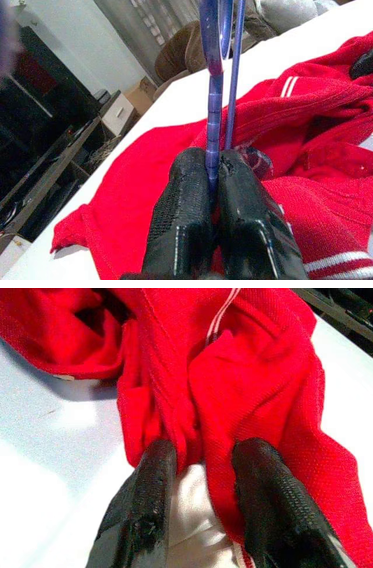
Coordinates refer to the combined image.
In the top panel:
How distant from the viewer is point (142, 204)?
1.180ft

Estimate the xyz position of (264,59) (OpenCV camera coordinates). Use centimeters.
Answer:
(16.8, -17.6, 52.2)

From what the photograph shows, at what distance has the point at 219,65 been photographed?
7.0cm

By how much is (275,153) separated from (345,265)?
0.11m

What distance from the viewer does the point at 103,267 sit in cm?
29.5

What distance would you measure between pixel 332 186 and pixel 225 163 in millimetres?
127

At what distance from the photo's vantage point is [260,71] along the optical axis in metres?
0.49

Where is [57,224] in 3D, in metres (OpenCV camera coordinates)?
(-0.269, 0.176, 0.488)

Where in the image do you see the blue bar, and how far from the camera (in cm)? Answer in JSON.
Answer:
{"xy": [213, 87], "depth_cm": 7.9}

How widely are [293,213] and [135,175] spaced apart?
36.5 centimetres

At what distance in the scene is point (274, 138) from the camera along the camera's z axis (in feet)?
0.64

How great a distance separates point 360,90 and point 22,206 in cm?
146.0

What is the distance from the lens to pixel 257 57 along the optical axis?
0.55 meters

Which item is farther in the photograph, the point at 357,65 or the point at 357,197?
the point at 357,65

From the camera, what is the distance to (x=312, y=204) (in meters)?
0.11

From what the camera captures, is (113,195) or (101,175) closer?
(113,195)

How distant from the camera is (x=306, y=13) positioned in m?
0.88

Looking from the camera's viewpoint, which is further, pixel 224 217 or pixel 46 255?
pixel 46 255
